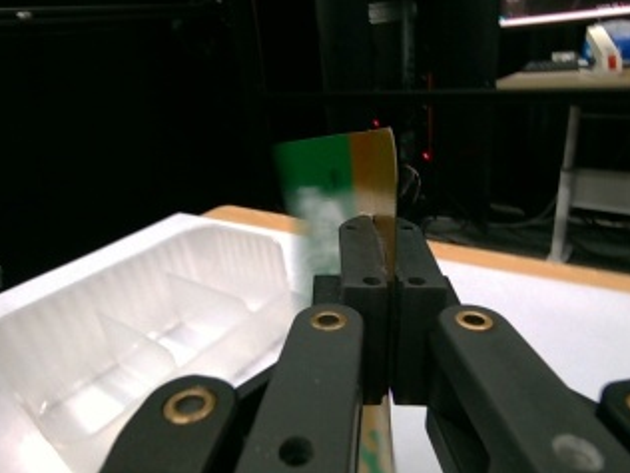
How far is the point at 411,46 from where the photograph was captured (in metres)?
2.001

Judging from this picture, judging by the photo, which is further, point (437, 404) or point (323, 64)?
point (323, 64)

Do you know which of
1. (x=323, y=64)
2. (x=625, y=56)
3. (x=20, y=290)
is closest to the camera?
(x=20, y=290)

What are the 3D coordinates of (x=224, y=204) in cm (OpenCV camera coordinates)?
(-35.5, -12.6, 173.0)

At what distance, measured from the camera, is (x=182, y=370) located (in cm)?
32.9

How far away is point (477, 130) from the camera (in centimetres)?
168.6

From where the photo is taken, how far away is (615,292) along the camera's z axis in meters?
0.413

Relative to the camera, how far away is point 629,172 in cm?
139.7

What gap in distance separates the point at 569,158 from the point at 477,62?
482 mm

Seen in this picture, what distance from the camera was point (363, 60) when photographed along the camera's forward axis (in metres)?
1.581

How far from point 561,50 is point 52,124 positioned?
1777 millimetres

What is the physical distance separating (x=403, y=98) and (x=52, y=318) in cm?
104.8

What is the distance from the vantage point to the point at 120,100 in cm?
137.8

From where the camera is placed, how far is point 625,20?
1.257 metres

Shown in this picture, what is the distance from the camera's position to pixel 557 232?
157.7 cm

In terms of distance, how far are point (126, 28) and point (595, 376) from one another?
1.491 metres

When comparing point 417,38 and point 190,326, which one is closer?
point 190,326

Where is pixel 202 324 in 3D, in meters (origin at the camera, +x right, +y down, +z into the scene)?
(-0.115, 0.090, 0.452)

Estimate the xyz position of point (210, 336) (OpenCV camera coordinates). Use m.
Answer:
(-0.106, 0.101, 0.445)

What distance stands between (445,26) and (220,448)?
2.044 meters

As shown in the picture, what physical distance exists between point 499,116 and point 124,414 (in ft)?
6.076

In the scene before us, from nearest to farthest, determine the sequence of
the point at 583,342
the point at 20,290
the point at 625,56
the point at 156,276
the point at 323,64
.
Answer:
the point at 583,342
the point at 156,276
the point at 20,290
the point at 625,56
the point at 323,64

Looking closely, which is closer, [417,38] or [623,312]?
[623,312]
